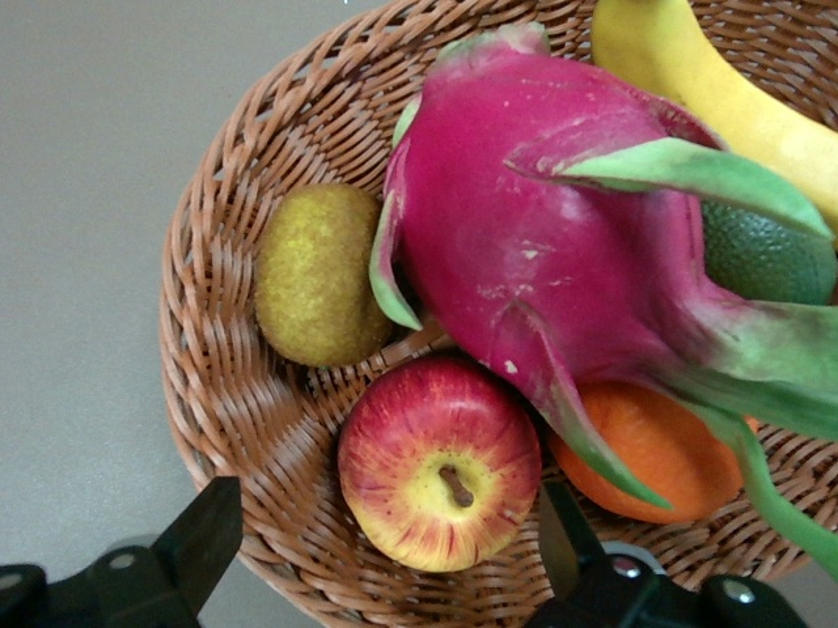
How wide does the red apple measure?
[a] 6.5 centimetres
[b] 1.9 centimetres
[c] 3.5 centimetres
a
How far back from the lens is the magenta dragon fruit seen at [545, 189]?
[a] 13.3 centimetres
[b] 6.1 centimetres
a
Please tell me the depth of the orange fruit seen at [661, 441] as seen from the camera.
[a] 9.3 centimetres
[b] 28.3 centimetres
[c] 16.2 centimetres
c
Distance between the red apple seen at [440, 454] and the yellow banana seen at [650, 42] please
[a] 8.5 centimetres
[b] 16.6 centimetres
b
